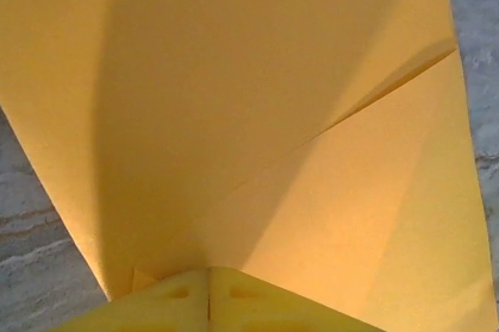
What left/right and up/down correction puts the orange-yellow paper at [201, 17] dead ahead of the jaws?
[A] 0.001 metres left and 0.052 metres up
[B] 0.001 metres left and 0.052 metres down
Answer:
[A]
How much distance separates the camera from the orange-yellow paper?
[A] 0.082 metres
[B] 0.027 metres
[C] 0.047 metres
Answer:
[A]
